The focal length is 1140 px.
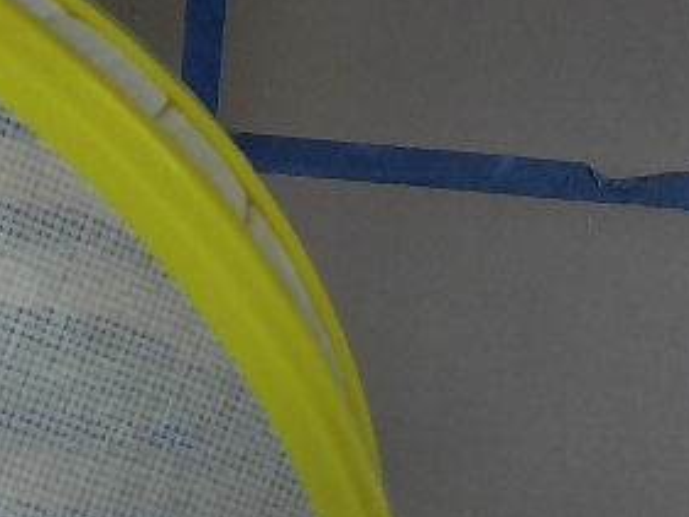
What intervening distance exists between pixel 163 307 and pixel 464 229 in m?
0.160

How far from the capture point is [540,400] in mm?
309

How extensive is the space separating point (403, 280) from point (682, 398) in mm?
82

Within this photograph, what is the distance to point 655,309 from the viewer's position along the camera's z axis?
0.305m

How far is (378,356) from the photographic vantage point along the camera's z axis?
0.999 feet

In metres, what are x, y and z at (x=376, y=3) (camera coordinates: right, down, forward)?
(0.008, -0.064, 0.286)

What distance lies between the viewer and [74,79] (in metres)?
0.110

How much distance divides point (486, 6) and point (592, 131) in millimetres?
42

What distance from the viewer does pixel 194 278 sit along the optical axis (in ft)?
0.376

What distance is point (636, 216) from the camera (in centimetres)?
29.9

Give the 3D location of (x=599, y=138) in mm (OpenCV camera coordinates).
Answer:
(65, -31, 295)

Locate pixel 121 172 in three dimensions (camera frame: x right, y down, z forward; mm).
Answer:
(-22, -8, 111)

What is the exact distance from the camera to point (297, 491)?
0.151 meters

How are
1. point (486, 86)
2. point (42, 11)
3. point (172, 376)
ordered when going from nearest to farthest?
1. point (42, 11)
2. point (172, 376)
3. point (486, 86)

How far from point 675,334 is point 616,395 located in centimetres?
2.2

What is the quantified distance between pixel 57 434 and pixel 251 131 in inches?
5.81

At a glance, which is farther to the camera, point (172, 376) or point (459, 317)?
point (459, 317)

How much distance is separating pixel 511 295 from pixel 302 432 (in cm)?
18.9

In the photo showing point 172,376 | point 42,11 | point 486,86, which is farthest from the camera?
point 486,86

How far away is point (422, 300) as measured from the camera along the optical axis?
0.302 metres

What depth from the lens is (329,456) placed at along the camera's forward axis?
0.121 m

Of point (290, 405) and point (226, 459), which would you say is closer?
point (290, 405)

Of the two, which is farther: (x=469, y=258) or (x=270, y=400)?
(x=469, y=258)
